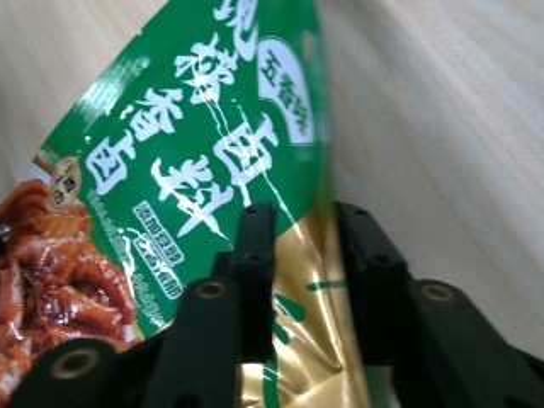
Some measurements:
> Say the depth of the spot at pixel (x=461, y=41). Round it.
About 11 centimeters.
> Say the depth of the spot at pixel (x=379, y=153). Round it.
About 12 centimeters.
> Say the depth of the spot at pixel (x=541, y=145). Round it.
About 10 centimeters.
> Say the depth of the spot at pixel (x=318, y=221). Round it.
About 11 centimeters.
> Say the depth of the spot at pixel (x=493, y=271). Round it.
About 11 centimeters.
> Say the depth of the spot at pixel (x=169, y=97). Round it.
About 14 centimeters.
